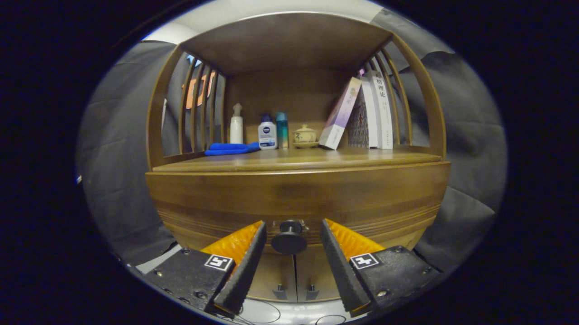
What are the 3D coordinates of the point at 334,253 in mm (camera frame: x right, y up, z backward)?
(31, -77, -88)

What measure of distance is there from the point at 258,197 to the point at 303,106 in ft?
1.412

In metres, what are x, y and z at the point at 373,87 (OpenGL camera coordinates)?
(0.221, 0.245, -0.300)

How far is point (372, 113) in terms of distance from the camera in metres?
0.323

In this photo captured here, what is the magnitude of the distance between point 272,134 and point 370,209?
0.386 m

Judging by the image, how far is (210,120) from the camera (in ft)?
1.299

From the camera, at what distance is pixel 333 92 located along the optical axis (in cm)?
46.6

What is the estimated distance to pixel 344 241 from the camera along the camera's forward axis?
99mm

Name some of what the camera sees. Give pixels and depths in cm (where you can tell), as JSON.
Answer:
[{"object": "drawer", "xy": [298, 198], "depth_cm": 15.9}, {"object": "blue cloth", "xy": [230, 148], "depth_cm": 37.2}, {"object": "worktop", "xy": [298, 158]}, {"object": "wooden cabinet", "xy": [190, 212], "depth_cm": 17.0}, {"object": "slim teal bottle", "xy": [282, 130], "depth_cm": 47.3}, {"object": "white spray bottle", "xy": [236, 124], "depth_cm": 45.2}]

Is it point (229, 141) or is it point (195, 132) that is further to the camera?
point (229, 141)

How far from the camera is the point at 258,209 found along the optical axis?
0.534 feet

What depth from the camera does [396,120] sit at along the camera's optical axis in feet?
0.945

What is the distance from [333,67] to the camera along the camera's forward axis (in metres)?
0.422

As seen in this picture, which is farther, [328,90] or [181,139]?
[328,90]

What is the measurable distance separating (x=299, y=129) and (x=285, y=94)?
183mm

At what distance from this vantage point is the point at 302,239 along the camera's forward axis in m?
0.114

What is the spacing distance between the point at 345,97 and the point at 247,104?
1.150 feet

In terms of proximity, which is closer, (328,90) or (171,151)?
(328,90)
